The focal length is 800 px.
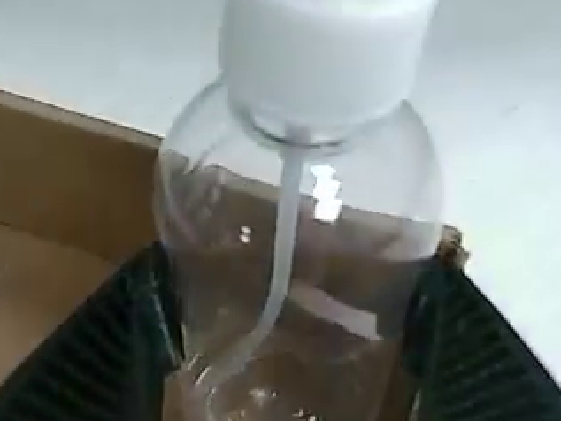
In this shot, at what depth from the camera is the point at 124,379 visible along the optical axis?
108mm

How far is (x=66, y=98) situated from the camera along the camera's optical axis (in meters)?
0.275

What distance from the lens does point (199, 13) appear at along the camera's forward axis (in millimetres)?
307

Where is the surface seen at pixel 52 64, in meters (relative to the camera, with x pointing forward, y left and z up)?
(0.286, 0.081, 0.052)

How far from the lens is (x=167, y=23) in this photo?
0.990ft

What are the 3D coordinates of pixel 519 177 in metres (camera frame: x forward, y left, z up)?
(0.244, -0.074, 0.010)

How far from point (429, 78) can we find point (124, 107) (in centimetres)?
10.6

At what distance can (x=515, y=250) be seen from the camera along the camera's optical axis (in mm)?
226

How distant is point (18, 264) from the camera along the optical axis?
0.717 feet

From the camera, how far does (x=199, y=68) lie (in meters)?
0.285

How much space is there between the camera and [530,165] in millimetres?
248

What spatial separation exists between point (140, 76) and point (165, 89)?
0.011 metres

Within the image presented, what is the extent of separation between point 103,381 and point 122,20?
221 mm

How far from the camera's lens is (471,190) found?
0.241 metres

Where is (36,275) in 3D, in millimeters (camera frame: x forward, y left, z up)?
(217, 65, -17)
